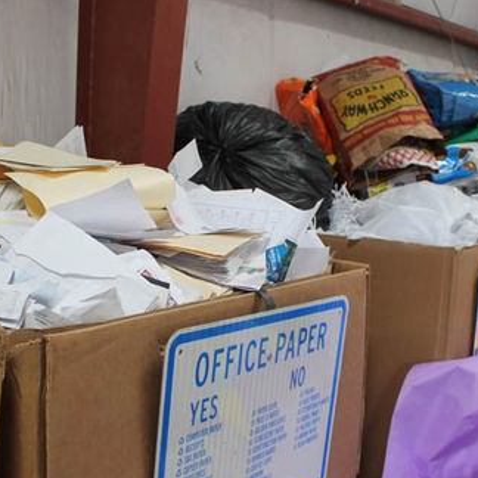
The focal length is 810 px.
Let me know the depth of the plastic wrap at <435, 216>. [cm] That's 245.0 cm.
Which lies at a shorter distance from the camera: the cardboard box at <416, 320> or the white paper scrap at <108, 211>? The white paper scrap is closer.
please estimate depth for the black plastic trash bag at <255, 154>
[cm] Around 259.5 cm.
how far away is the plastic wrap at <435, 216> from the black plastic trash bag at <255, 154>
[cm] 59.2 cm or so.
